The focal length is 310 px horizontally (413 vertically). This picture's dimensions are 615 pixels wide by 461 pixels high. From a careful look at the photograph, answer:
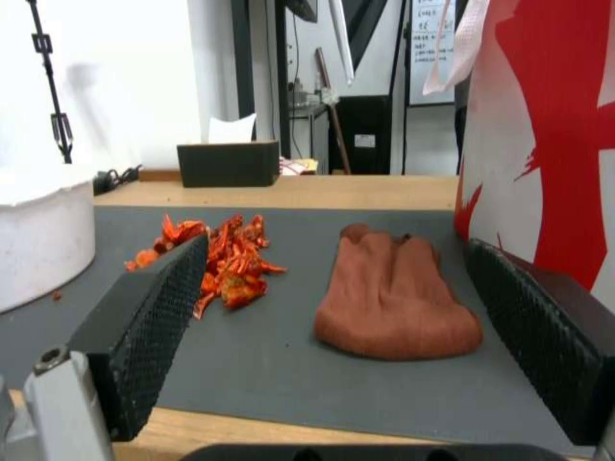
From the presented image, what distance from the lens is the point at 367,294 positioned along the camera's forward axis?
315 millimetres

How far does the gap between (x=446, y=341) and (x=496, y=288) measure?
176 millimetres

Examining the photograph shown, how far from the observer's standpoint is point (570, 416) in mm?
77

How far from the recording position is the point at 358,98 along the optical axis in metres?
2.688

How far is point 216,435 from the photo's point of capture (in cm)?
21.3

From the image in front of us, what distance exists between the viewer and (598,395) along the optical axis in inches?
2.74

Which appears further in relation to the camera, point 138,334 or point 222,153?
point 222,153

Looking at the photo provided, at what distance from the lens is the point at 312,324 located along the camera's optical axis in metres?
0.308

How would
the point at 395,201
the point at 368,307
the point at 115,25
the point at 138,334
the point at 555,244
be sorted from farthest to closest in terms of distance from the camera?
the point at 115,25
the point at 395,201
the point at 368,307
the point at 555,244
the point at 138,334

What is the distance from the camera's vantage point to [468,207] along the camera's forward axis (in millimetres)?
397

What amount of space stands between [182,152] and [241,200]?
0.202m

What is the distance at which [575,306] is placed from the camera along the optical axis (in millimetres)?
80

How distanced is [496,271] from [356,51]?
129.2 cm

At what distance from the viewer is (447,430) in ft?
0.686

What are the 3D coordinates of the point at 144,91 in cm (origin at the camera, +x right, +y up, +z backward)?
(-44.9, 28.9, -85.4)

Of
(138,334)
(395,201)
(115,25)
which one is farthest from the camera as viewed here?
(115,25)

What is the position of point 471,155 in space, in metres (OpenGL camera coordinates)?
(0.196, 0.068, -0.373)

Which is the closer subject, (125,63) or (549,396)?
(549,396)

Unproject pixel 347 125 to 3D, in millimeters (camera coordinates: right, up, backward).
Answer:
(355, 712, -2778)

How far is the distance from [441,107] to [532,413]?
256.6 cm

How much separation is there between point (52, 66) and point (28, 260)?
30.25 inches

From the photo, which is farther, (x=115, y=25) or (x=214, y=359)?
(x=115, y=25)

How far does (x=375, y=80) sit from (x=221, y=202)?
7.728 ft
